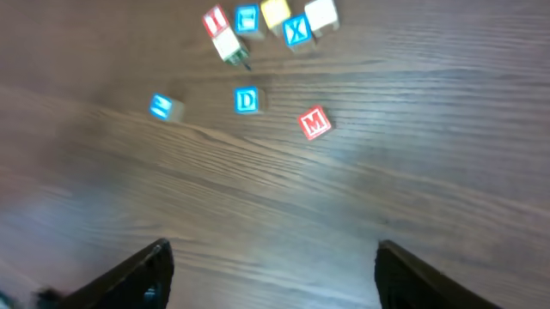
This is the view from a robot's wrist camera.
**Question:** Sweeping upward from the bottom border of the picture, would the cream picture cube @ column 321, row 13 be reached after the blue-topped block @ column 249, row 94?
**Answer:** Yes.

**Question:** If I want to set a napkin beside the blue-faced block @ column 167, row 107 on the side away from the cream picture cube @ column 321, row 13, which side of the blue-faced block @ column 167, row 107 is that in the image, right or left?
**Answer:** Left.

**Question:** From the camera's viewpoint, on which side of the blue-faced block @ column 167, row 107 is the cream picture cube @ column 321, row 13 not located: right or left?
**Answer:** Left.

